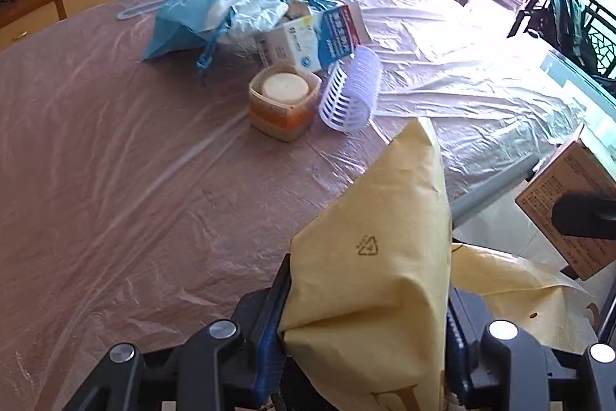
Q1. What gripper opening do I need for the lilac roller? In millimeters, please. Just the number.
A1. 41

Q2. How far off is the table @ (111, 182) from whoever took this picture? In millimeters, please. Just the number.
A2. 185

